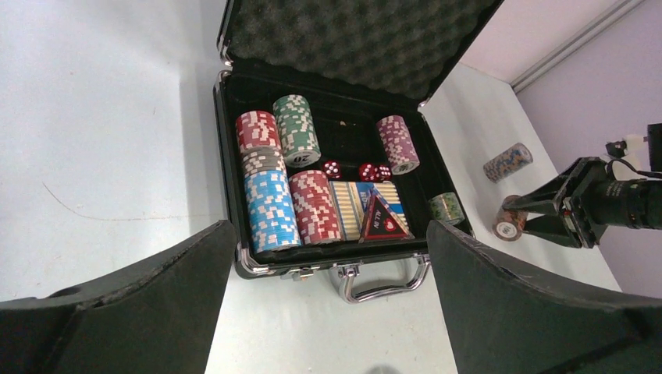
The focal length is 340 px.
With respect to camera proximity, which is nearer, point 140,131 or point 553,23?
point 140,131

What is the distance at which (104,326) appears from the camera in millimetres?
65

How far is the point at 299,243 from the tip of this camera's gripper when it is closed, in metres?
0.133

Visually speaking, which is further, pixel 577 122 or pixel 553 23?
pixel 577 122

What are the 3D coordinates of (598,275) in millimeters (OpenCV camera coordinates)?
(497, 164, 622)

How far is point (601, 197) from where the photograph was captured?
1.318 ft

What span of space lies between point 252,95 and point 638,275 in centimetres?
82.1

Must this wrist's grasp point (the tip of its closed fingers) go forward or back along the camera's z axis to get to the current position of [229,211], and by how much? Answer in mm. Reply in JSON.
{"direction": "forward", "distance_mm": 139}

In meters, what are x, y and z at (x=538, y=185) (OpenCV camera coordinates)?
(0.413, -0.005, 0.670)

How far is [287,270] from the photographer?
27.4cm

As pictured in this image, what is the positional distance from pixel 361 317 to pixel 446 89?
50.2 centimetres

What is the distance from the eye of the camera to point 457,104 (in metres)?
0.648

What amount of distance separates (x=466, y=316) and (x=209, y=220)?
0.238 m

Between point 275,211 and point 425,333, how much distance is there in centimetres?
21.3

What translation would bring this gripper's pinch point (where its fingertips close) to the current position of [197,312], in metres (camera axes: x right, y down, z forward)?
(-0.042, 0.023, -0.040)

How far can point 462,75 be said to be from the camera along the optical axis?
28.78 inches

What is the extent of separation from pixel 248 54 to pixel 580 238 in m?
0.458

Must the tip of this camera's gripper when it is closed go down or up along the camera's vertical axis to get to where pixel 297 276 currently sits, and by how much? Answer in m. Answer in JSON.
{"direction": "down", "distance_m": 0.056}

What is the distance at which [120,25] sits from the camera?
33.7 centimetres

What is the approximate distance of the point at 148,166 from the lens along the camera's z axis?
0.286 meters

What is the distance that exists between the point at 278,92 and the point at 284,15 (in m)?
0.076

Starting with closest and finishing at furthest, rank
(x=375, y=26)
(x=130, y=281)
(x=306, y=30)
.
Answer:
(x=130, y=281)
(x=306, y=30)
(x=375, y=26)

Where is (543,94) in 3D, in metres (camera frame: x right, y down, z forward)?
(0.541, -0.240, 0.854)

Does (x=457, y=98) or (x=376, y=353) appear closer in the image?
(x=376, y=353)

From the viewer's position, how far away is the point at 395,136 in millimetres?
418

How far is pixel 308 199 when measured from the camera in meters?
0.302

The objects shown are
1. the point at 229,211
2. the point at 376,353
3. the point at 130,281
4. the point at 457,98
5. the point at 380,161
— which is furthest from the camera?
the point at 457,98
